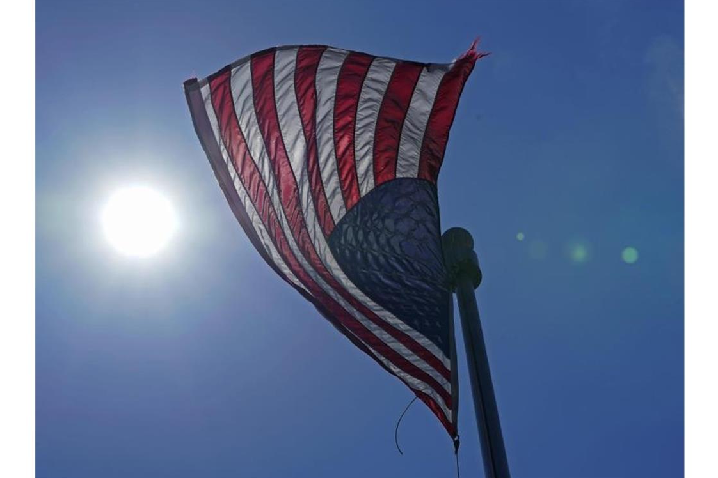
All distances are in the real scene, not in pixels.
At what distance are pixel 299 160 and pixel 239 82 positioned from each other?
125 cm

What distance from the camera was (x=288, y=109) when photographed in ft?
28.3

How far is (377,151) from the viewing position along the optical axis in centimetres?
835

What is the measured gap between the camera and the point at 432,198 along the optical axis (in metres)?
7.96

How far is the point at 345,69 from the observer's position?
8.58m

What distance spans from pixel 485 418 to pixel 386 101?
4.38 meters

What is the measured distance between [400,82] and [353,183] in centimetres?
134

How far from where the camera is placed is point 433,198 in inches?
313

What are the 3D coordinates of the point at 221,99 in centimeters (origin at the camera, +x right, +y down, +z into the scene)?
(-170, -174, 864)

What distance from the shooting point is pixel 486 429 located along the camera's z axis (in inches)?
203

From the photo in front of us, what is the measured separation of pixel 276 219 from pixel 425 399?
2.77m

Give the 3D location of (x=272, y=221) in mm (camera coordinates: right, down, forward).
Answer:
(-1054, -214, 8455)

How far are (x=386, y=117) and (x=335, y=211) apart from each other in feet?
4.21

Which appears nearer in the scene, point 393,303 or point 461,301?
point 461,301

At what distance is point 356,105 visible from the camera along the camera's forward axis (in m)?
8.49

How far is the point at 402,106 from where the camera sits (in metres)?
8.31

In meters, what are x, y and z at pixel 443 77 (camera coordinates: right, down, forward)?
(1.00, -1.90, 8.16)

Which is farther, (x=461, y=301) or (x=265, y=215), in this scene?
(x=265, y=215)

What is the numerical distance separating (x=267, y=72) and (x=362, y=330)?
345 cm

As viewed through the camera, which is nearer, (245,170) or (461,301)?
(461,301)

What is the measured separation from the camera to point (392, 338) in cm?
773
